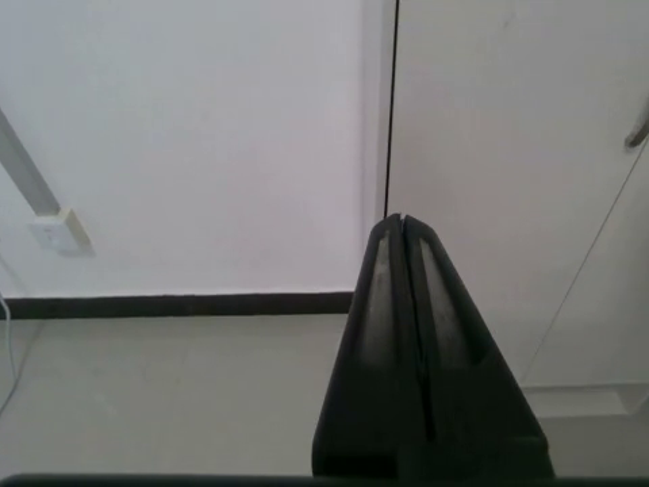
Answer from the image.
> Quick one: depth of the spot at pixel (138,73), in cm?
60.4 cm
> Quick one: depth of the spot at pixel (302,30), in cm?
55.7 cm
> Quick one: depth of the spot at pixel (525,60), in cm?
31.7 cm
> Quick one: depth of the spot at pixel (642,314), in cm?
53.6 cm
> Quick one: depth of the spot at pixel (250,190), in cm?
72.2 cm
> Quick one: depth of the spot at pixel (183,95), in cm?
62.1 cm
